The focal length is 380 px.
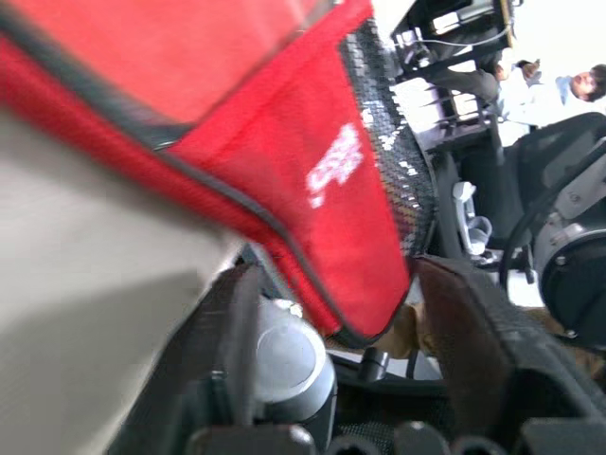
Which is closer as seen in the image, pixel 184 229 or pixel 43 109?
pixel 43 109

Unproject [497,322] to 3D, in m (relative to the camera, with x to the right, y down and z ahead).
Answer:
(0.036, 0.017, 0.068)

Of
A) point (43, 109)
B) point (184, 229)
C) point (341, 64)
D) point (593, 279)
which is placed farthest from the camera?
point (593, 279)

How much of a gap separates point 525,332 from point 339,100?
0.104 meters

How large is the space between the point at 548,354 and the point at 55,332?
3.92 inches

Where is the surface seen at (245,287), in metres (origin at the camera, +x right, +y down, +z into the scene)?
(-0.015, 0.015, 0.097)

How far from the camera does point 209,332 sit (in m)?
0.073

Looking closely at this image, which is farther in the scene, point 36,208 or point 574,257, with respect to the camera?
point 574,257

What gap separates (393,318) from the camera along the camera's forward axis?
0.179 metres

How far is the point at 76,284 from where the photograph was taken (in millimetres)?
88

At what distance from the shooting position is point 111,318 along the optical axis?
0.302ft

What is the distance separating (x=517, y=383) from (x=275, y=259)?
0.076m

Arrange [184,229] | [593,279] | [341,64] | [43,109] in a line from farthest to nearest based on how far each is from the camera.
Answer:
[593,279]
[341,64]
[184,229]
[43,109]

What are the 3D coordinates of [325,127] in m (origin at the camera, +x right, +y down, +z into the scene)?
(0.008, -0.036, 0.132)

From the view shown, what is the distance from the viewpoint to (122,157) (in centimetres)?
8.8

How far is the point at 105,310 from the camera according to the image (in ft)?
0.300

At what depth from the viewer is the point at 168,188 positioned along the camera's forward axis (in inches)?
3.71

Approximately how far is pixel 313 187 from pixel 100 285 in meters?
0.070

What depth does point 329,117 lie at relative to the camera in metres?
0.134

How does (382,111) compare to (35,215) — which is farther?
(382,111)

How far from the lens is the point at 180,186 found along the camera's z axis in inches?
3.70

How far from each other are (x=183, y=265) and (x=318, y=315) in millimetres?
53

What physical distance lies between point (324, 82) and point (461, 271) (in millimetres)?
82
